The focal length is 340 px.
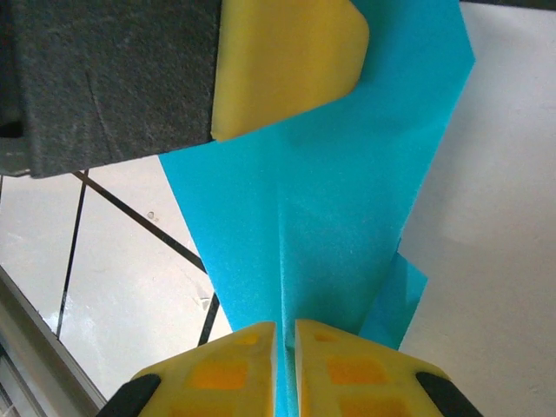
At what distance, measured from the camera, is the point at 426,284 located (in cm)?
8.6

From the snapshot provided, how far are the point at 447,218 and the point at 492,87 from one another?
3.1cm

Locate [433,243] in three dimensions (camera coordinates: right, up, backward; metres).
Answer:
(0.039, -0.008, -0.084)

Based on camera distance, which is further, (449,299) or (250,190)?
(250,190)

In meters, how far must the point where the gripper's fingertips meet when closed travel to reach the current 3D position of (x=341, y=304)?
0.018

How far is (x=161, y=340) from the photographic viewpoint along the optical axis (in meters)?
0.145

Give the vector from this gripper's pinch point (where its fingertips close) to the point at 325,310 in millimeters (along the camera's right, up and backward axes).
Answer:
(11, 6, -5)

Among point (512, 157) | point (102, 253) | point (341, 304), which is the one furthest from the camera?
point (102, 253)

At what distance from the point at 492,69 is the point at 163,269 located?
0.420 ft

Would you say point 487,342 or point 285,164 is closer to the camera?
point 487,342

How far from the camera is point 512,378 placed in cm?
7.7

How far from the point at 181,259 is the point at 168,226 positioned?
14 millimetres

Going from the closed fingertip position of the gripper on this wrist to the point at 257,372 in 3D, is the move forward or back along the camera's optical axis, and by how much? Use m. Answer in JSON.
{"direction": "back", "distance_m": 0.028}

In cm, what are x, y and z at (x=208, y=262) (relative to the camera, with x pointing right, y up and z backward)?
(-2.5, -1.8, -12.4)

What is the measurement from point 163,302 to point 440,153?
11.8 centimetres

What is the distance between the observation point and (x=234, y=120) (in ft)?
0.192

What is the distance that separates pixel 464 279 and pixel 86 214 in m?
0.169

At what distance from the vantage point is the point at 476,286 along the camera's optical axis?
0.262 ft

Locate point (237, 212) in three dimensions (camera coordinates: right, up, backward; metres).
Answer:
(-0.013, 0.000, -0.113)

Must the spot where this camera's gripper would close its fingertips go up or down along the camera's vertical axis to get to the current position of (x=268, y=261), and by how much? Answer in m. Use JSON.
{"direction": "up", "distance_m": 0.019}

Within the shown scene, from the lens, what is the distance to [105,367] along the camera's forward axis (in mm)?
171

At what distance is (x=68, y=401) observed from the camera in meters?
0.204

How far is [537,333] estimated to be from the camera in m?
0.074

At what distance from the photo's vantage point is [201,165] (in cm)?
12.0

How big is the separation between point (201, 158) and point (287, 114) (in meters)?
0.061

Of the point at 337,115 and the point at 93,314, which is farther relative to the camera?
the point at 93,314

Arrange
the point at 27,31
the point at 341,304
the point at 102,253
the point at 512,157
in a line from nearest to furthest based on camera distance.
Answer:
the point at 27,31
the point at 512,157
the point at 341,304
the point at 102,253
